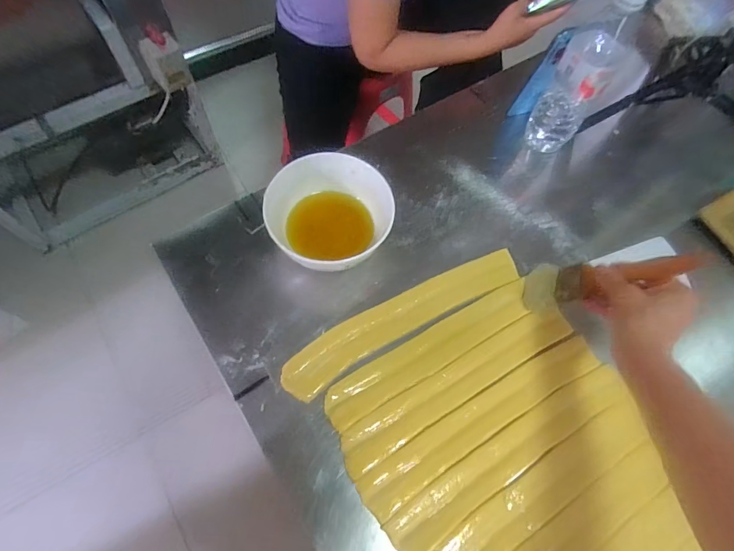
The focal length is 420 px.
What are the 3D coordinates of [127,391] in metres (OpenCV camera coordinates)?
(-0.804, 0.389, 1.396)

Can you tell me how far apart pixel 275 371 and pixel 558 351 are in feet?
1.09

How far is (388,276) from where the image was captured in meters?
0.53

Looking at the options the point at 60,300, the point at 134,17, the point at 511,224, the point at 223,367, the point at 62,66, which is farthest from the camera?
the point at 62,66

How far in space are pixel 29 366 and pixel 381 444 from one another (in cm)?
133.5

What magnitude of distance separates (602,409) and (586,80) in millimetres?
395

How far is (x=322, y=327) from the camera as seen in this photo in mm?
495

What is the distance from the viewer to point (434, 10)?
0.83 m

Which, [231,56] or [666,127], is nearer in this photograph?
[666,127]

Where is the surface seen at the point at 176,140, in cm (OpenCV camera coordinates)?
(-67.5, -48.0, 147.4)

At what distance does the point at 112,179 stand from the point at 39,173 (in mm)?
216

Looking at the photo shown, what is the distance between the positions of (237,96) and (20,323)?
1.02 m

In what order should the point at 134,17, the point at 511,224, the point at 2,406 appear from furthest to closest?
the point at 2,406 > the point at 134,17 > the point at 511,224

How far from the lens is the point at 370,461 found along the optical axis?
43.5cm

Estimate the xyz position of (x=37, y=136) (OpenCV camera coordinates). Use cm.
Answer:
(-92.6, -39.2, 116.8)

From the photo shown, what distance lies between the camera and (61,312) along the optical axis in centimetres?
132.7

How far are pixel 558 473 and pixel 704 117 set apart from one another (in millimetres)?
713

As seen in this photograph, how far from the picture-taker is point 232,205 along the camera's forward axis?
56.2 centimetres

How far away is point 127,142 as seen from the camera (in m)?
1.43

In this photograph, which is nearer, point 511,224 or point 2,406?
point 511,224

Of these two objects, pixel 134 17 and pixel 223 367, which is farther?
pixel 134 17

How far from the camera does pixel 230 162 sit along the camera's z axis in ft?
5.35

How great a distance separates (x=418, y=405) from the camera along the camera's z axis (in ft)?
1.54
